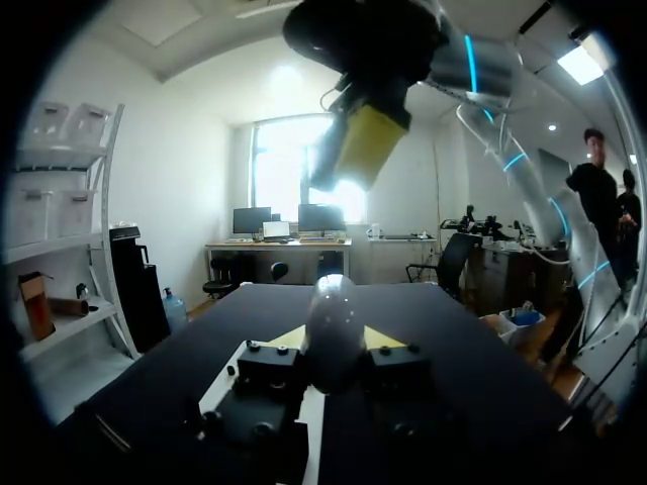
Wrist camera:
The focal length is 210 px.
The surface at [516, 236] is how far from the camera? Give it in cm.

roughly 200.6 cm

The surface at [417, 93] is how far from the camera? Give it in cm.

roughly 202.9 cm

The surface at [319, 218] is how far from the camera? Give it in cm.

roughly 254.1 cm

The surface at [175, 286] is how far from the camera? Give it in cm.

roughly 175.0 cm

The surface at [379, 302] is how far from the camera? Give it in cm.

roughly 55.2 cm

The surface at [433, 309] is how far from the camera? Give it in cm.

roughly 47.5 cm

